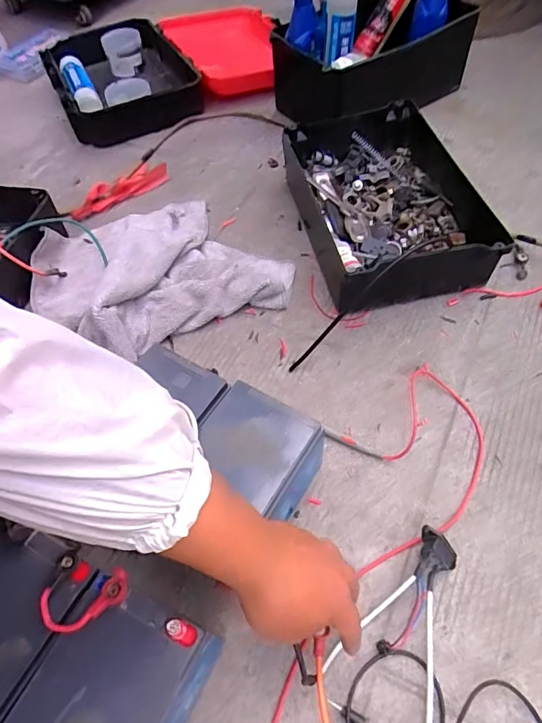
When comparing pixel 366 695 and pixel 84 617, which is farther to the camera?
pixel 366 695

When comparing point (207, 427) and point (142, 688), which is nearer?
point (142, 688)

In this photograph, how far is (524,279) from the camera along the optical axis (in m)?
0.652

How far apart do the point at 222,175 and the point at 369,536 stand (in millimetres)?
635

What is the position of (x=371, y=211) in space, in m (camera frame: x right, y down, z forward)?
(0.151, -0.224, 0.713)

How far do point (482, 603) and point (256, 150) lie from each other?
30.75 inches

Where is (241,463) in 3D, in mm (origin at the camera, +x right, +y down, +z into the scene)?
(-27, 92, 428)

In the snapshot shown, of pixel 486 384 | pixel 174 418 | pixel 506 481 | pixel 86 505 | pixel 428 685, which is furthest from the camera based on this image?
pixel 486 384

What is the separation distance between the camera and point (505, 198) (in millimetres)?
754

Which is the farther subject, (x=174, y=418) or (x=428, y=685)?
(x=428, y=685)

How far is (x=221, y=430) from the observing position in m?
0.441

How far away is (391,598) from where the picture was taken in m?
0.429

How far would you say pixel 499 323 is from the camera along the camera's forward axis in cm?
61.7

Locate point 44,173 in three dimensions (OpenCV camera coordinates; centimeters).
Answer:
(-42.0, -34.7, 88.0)

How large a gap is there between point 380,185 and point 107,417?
665mm

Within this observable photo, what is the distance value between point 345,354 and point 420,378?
9.6cm

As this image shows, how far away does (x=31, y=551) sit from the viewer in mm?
390

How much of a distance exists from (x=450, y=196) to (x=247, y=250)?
0.306m

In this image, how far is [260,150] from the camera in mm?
866

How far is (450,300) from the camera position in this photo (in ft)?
2.095

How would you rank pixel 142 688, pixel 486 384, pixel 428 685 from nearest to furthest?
pixel 142 688
pixel 428 685
pixel 486 384

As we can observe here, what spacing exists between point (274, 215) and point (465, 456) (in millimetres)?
462

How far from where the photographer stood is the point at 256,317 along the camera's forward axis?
0.642 m
